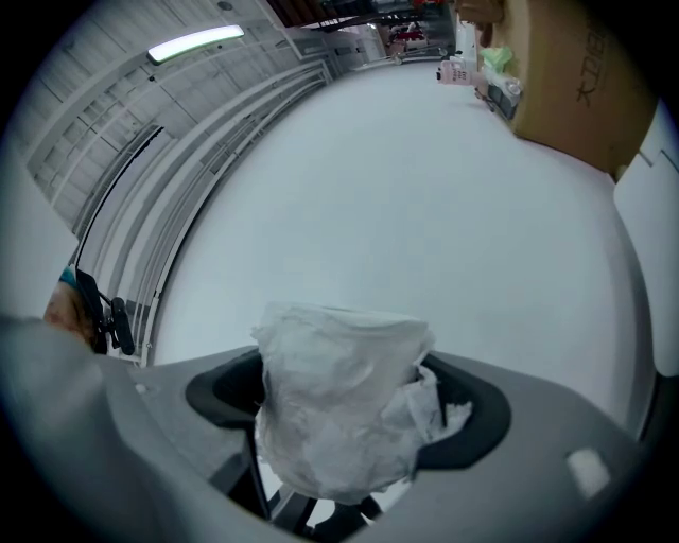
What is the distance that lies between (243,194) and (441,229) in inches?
42.12

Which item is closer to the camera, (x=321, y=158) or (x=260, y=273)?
(x=260, y=273)

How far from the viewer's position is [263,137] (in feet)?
4.731

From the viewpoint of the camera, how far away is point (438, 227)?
0.324 m

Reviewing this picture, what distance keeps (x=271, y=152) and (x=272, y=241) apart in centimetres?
98.1

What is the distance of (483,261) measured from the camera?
0.258 meters

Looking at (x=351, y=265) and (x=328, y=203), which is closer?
(x=351, y=265)

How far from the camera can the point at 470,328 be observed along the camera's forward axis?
0.758 ft

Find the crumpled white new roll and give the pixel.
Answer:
[337,350]

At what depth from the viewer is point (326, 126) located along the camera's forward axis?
83.2cm

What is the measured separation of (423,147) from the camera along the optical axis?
43.1cm

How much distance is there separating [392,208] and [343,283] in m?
0.232

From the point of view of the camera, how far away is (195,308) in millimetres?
632

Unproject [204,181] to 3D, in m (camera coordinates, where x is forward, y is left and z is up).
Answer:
(1.190, 1.323, 0.861)

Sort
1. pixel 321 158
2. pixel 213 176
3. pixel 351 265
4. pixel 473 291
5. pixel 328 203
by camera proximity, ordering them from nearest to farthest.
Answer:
pixel 473 291 → pixel 351 265 → pixel 328 203 → pixel 321 158 → pixel 213 176

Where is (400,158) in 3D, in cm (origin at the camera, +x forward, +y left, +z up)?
(45.2, -20.3, 36.7)

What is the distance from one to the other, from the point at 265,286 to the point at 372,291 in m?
0.324

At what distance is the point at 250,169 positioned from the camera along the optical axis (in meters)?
1.048
